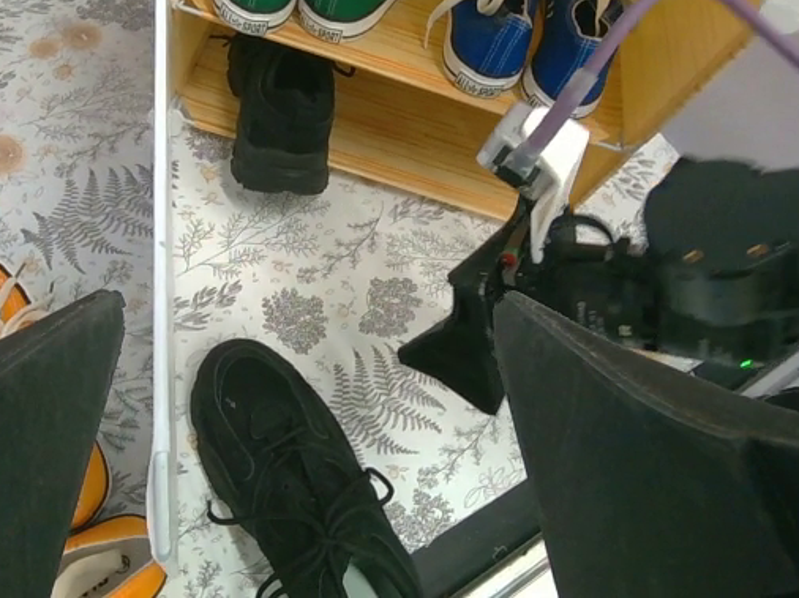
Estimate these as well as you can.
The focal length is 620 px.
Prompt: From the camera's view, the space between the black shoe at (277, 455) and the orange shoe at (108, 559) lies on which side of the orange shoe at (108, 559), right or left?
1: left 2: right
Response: 2

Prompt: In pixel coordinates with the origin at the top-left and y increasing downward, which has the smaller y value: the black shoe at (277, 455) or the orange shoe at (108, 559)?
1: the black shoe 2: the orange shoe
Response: 1

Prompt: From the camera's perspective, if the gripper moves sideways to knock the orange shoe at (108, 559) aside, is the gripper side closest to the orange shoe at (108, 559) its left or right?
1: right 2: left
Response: 2

